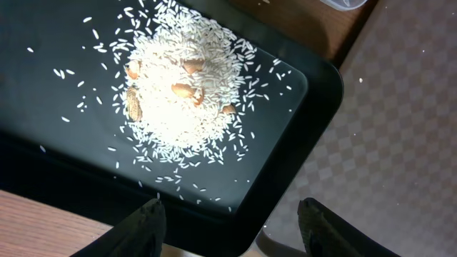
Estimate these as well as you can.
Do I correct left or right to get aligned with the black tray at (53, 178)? left
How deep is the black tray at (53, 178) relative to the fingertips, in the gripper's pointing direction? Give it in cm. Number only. 8.1
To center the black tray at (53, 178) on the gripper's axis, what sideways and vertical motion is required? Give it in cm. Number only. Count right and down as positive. [-14.5, 4.8]
